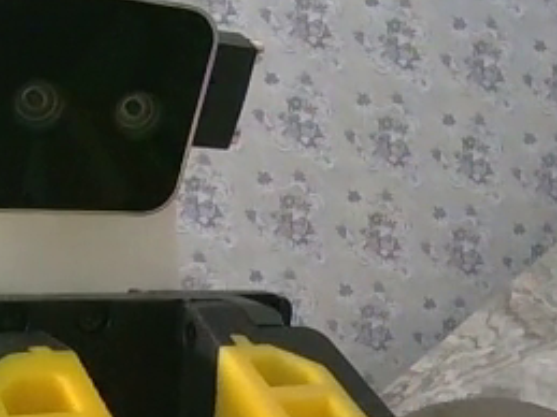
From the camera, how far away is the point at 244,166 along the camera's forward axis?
2.482 feet

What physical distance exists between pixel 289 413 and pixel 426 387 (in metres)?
0.578

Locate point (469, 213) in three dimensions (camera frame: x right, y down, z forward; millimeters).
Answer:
(184, 6, 816)

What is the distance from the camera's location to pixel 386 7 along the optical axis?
0.784 m

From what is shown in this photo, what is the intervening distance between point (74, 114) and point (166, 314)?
0.043 m

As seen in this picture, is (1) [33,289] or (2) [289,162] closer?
(1) [33,289]

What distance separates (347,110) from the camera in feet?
2.557

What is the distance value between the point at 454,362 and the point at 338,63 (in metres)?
0.285

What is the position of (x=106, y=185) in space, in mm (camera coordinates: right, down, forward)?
(-34, -4, 169)

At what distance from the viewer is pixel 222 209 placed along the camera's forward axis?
75.3 cm

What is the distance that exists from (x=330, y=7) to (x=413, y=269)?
9.92 inches

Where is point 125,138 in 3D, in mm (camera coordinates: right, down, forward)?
(-30, -13, 166)

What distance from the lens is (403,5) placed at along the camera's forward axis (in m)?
0.788

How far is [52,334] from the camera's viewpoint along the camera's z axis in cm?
15.8

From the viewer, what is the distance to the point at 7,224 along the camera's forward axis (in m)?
0.166

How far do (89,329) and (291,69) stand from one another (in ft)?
2.039

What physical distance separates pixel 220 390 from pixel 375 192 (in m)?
0.646

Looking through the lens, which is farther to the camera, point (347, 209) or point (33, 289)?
point (347, 209)

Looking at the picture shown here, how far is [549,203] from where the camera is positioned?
836 mm

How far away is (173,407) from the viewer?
172 millimetres
